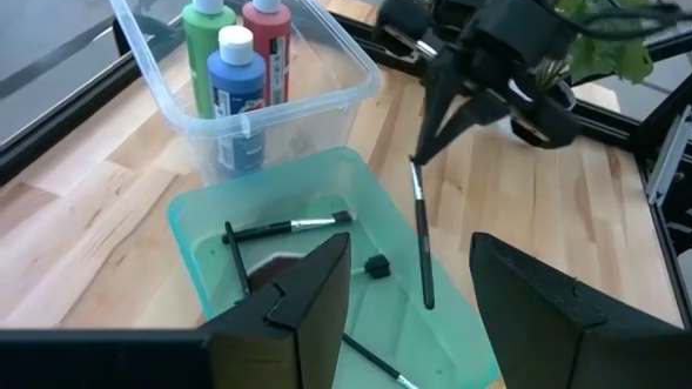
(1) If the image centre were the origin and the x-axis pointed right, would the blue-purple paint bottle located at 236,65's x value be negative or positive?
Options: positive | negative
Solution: negative
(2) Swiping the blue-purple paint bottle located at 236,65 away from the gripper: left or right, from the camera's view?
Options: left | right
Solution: left
